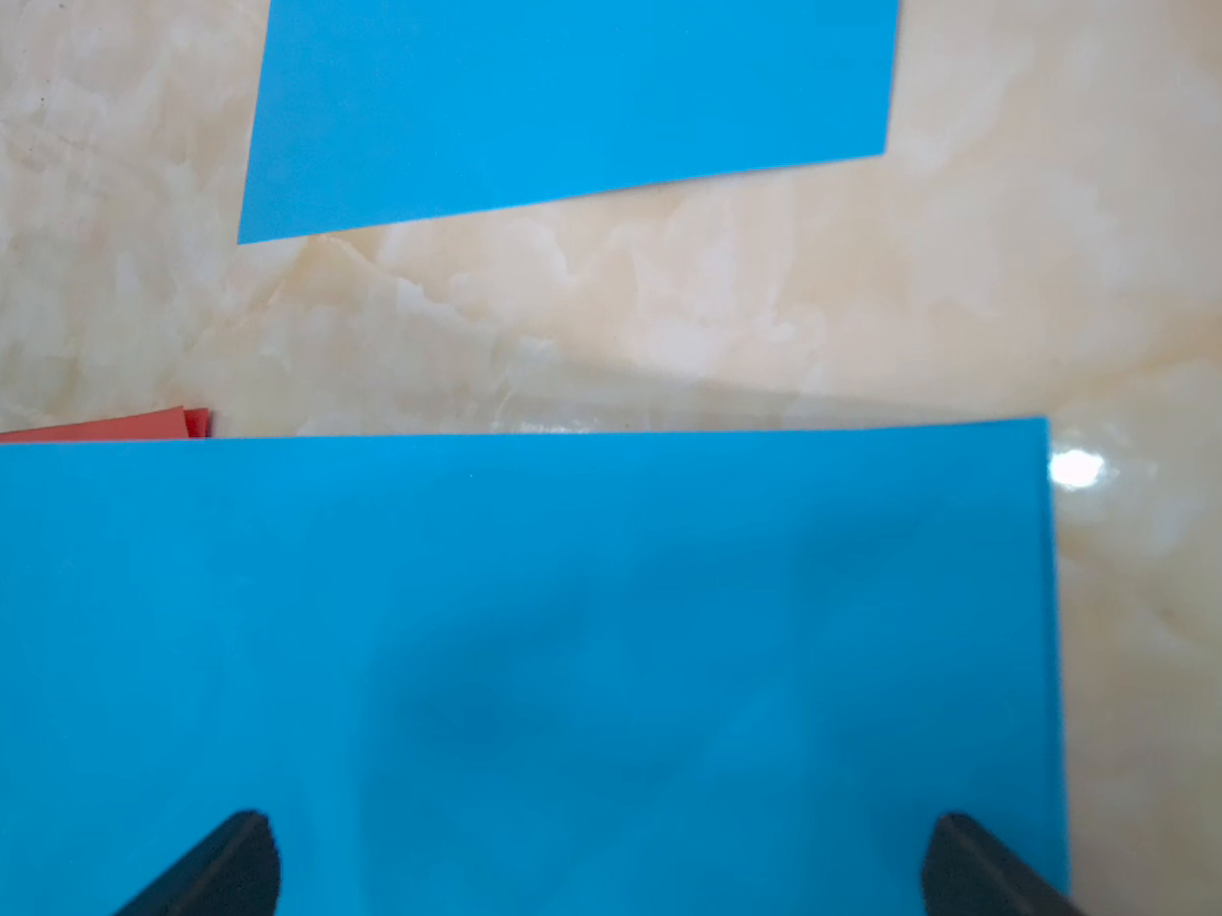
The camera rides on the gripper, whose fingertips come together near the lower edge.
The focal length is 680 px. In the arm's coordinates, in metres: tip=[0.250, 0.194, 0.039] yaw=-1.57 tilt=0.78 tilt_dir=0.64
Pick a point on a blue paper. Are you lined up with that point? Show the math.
Blue paper: pixel (517, 50)
Spot straight below the gripper: (656, 835)
Gap right in the image ≈ -0.039 m
Gap up in the image ≈ 0.152 m
Image right, in the arm's axes = (cos(yaw), sin(yaw)) = (cos(-1.57), sin(-1.57)) = (0.001, -1.000)
Image up, in the arm's axes = (-sin(yaw), cos(yaw)) = (1.000, 0.001)
Move = gap right × image right + gap up × image up = -0.039 × (0.001, -1.000) + 0.152 × (1.000, 0.001) = (0.152, 0.039) m
New position = tip + move = (0.250, 0.194) + (0.152, 0.039) = (0.402, 0.233) m
Length of the move = √(0.152² + 0.039²) = 0.157 m
Lined up (within 0.02 m)? 0.157 ≥ 0.02, so no
